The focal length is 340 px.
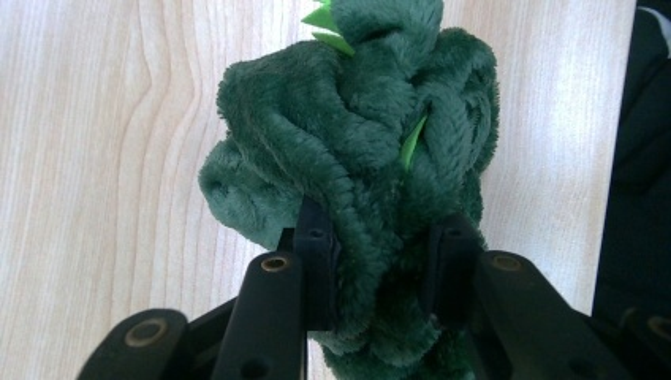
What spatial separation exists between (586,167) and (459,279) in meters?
0.154

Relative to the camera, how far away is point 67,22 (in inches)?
7.32

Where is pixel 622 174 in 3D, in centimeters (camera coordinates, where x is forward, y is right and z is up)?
(23.4, 19.7, 1.0)

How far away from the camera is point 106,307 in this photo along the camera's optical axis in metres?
0.190

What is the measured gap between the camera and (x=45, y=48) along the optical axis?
18.7 centimetres

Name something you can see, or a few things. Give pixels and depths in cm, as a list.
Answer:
- green plush toy (356, 151): 7.2 cm

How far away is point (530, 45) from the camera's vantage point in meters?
0.179

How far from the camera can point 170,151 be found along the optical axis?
186mm

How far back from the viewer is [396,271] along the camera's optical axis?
79 millimetres

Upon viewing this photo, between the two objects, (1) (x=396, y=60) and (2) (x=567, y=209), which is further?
(2) (x=567, y=209)

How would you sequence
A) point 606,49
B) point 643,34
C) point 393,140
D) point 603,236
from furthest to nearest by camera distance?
point 643,34 → point 603,236 → point 606,49 → point 393,140

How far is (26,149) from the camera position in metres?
0.189

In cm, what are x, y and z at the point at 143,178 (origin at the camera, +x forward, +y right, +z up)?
(18.7, -10.5, 0.7)

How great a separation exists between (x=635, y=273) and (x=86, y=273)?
0.323 metres

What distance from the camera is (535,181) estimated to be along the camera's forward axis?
0.181 metres

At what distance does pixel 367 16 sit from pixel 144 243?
0.173m

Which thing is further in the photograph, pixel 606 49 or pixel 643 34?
pixel 643 34

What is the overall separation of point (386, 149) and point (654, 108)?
0.285 meters
